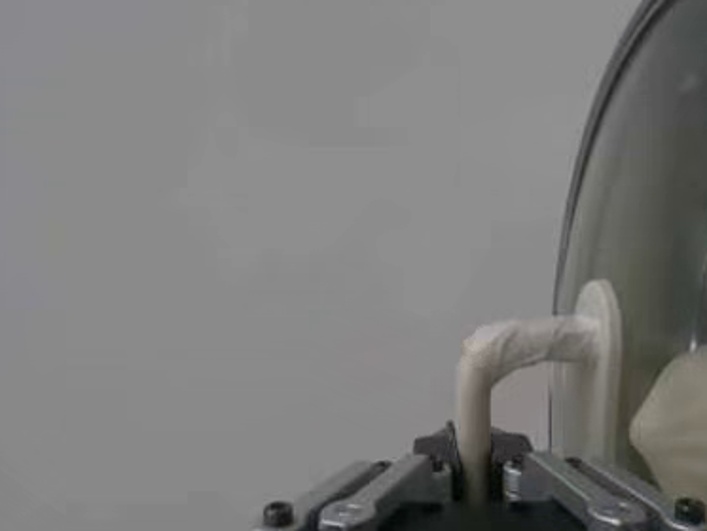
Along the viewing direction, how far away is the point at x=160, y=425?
About 48.9 centimetres.
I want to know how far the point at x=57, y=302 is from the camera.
About 49.6 centimetres.
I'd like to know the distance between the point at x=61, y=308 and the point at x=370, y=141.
About 26.4 centimetres.
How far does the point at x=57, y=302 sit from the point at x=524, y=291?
About 35.5 centimetres.
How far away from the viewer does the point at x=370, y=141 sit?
About 48.9 centimetres.
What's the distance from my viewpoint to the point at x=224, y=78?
About 49.4 centimetres.
